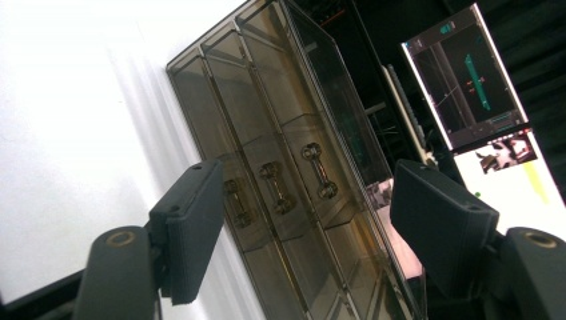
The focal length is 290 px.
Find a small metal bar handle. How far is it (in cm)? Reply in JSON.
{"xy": [283, 204], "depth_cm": 19.4}
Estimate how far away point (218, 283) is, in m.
0.190
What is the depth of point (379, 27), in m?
1.637
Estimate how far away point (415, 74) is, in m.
1.561
